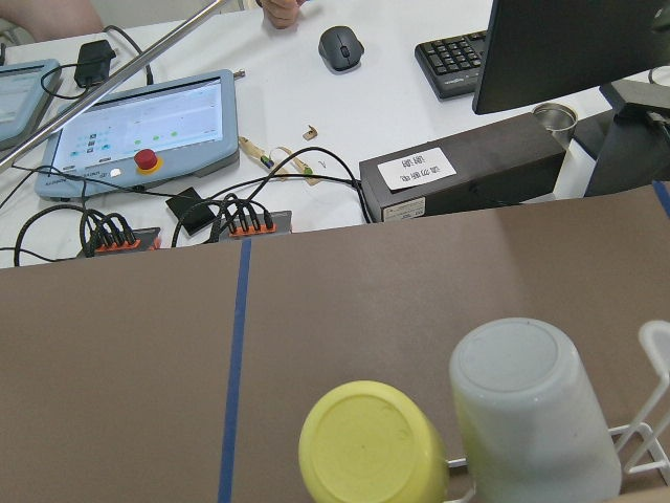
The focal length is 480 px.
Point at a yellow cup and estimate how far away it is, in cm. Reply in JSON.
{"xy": [371, 447], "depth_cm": 20.4}
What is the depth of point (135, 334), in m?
0.436
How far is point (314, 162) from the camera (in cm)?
69.5
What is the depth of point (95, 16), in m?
1.150
